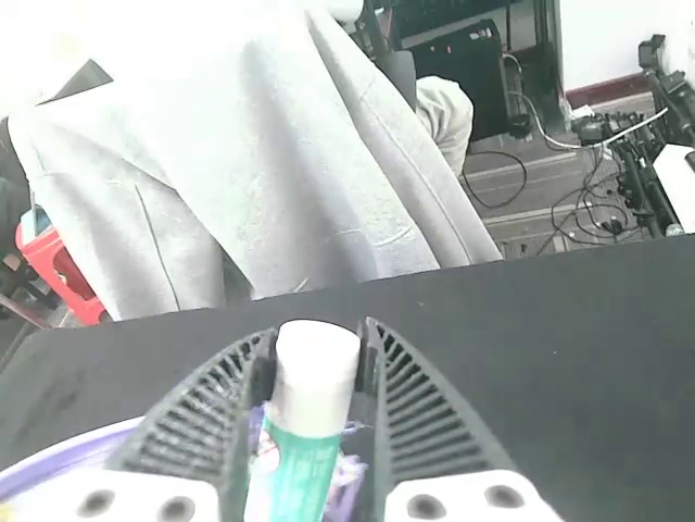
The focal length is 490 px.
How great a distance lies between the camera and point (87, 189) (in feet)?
2.205

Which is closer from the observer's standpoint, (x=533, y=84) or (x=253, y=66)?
(x=253, y=66)

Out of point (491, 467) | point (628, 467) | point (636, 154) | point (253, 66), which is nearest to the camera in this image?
point (491, 467)

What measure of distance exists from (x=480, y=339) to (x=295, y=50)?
382mm

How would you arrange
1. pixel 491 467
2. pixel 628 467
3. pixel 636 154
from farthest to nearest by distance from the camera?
1. pixel 636 154
2. pixel 628 467
3. pixel 491 467

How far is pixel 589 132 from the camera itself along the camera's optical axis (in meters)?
1.443

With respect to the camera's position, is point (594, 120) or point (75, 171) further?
point (594, 120)

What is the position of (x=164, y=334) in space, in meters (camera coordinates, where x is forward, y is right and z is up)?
(0.607, -0.218, -0.096)

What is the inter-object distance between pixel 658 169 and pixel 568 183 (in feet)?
1.041

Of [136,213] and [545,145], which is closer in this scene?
[136,213]

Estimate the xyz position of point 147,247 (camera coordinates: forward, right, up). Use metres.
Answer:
(0.725, -0.286, 0.013)

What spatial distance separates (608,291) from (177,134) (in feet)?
1.708

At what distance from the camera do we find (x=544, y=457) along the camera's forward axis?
35.4 centimetres

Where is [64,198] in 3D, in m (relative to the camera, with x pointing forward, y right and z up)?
(0.646, -0.361, 0.076)

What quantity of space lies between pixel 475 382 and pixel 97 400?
441 mm

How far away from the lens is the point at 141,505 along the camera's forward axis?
2.89 inches

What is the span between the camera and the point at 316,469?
131mm

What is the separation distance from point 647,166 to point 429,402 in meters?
1.350

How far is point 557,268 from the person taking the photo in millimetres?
440

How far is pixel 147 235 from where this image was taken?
0.722 m

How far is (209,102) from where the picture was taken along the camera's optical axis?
613mm

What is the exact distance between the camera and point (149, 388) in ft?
1.839

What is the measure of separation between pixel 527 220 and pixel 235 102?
1049 millimetres
